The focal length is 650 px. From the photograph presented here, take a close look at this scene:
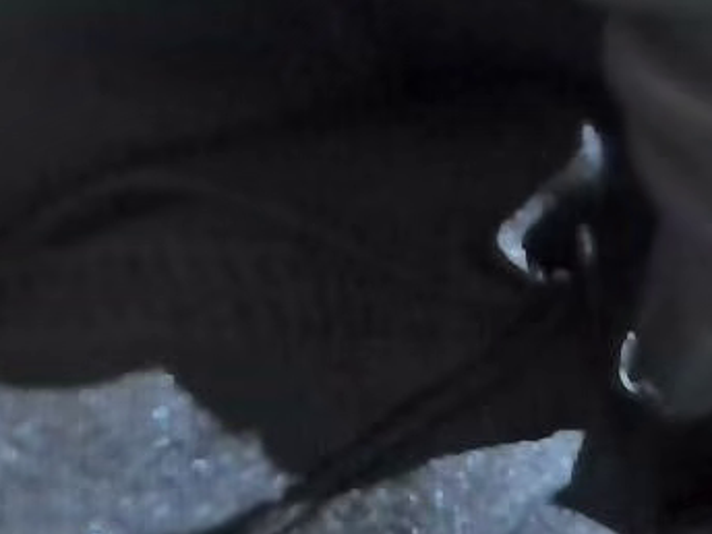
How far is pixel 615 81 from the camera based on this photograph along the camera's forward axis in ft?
0.25

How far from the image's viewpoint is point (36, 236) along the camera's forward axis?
2.88 inches

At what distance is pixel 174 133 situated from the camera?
0.08 m

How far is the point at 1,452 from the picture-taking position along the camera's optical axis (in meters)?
0.07

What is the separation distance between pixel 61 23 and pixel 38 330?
0.03 m

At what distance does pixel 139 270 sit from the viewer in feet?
0.25

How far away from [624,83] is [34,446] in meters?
0.07

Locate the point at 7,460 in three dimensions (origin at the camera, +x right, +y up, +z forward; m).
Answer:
(-0.034, -0.019, 0.066)

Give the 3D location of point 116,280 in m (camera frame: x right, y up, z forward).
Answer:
(-0.026, -0.002, 0.074)

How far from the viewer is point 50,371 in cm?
7.3

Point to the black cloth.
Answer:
[288,323]

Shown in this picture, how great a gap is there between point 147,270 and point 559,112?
0.06 m

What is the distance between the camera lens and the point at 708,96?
0.239 feet

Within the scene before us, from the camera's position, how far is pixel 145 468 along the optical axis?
6.5 centimetres

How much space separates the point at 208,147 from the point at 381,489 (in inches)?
1.78
